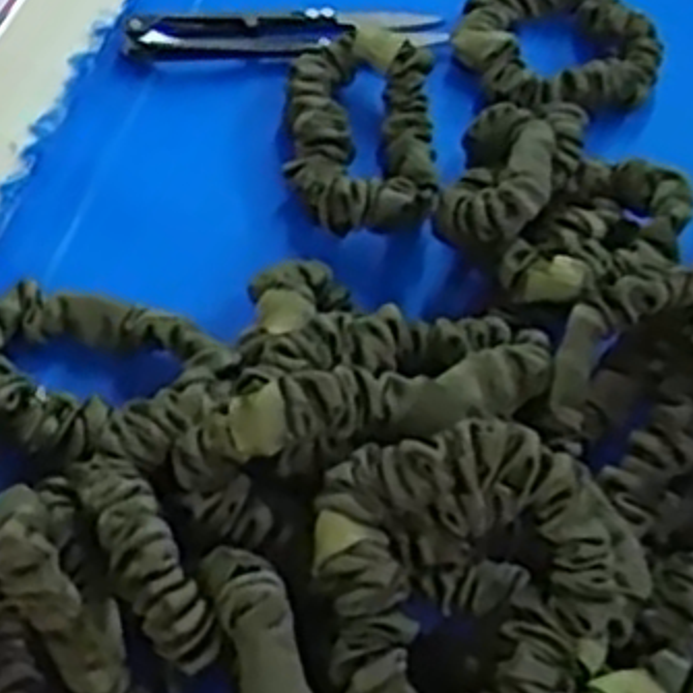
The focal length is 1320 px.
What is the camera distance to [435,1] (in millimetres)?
421

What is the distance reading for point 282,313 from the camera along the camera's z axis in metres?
0.328

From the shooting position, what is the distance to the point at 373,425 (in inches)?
11.12

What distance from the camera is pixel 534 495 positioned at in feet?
0.888

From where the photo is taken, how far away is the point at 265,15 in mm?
405

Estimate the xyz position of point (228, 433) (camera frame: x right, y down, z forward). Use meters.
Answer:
(-0.025, 0.018, 0.277)

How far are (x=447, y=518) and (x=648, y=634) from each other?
56mm

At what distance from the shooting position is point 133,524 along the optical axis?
10.53 inches

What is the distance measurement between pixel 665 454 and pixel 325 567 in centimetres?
9.8

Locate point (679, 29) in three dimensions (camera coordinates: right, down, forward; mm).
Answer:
(121, -116, 481)

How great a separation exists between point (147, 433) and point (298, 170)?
0.103 m

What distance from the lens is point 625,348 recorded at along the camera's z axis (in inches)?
13.81

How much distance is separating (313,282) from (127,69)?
0.329ft

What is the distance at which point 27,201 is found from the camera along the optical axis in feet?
1.174

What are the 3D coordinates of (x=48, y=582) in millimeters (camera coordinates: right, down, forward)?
(-56, 44, 250)

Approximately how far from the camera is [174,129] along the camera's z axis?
38.7 cm
